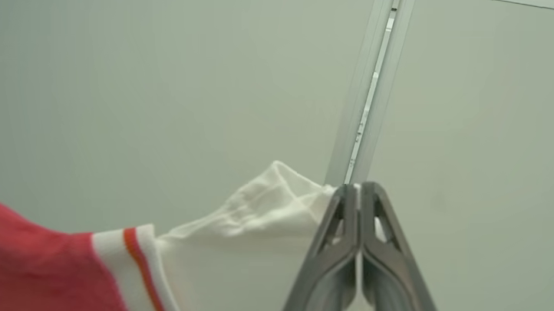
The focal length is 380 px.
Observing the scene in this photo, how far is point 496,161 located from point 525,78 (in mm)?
171

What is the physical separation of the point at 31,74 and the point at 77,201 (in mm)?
335

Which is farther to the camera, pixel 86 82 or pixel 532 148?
pixel 86 82

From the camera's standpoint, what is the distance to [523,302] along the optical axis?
0.591 m

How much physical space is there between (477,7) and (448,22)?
0.065 meters

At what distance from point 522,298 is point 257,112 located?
0.610m

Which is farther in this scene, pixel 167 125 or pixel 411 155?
pixel 167 125

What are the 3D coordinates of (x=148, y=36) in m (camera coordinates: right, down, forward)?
(-0.281, -0.264, 0.905)

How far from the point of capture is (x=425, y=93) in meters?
0.704

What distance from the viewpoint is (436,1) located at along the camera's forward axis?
0.731 m

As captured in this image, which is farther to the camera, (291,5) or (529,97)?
(291,5)

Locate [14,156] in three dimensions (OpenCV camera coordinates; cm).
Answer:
(-58.9, 0.4, 96.0)

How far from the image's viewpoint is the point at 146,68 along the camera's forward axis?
893 millimetres

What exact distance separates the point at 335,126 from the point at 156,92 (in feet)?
1.314

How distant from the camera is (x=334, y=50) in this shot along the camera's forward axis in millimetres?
765

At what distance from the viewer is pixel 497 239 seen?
621 millimetres

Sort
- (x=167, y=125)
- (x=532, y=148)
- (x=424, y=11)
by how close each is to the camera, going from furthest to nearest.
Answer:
(x=167, y=125), (x=424, y=11), (x=532, y=148)

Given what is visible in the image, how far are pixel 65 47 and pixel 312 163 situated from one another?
65.4 cm

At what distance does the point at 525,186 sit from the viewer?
0.620 m

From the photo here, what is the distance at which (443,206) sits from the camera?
0.661 meters

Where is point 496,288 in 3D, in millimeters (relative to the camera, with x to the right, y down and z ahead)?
(384, 237, 609)

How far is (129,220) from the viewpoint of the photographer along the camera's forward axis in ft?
2.761

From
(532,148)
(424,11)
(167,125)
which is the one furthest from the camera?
(167,125)
